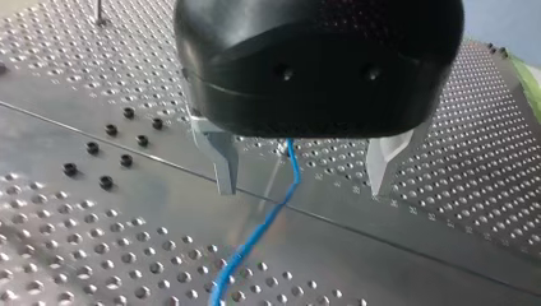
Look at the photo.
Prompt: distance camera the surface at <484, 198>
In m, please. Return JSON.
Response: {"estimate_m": 0.440}

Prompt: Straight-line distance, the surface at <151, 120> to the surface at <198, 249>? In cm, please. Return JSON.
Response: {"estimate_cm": 15.7}

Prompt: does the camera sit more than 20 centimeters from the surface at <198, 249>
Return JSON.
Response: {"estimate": true}

